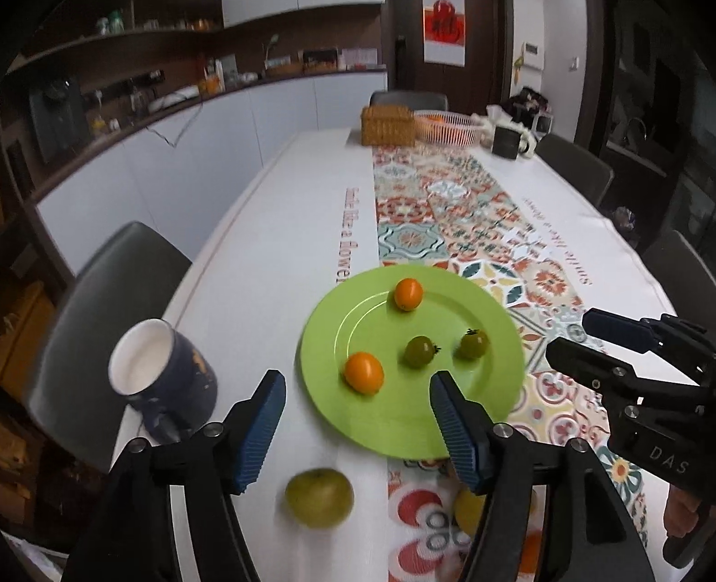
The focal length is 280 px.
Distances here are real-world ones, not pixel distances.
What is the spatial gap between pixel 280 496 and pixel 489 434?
192 mm

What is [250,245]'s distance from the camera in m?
0.42

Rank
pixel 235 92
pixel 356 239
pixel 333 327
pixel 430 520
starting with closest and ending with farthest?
pixel 430 520 < pixel 333 327 < pixel 356 239 < pixel 235 92

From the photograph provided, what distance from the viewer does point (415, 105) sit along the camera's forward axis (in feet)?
3.43

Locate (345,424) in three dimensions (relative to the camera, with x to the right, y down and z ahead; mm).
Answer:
(-10, 106, 206)

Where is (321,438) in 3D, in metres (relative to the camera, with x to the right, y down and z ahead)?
(-0.031, 0.126, 0.216)

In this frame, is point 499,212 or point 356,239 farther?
point 499,212

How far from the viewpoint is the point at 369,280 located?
1.051 ft

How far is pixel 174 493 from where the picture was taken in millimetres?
167

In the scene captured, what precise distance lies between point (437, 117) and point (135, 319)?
1031mm

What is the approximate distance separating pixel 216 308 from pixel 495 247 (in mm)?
405

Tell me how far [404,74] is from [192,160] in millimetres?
1695

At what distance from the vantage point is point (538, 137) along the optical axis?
1403 millimetres

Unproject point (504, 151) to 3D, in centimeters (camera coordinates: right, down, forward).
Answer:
(44.7, -43.1, 69.9)

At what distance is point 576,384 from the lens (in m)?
0.23

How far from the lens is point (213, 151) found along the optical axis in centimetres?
113.3

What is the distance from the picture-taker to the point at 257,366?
0.27 meters

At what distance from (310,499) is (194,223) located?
122.4 centimetres

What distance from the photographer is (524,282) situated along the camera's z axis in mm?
336

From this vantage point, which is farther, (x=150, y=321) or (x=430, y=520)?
(x=150, y=321)

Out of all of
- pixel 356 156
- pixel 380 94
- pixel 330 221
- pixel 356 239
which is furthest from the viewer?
pixel 380 94

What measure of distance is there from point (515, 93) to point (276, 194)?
2.14 meters
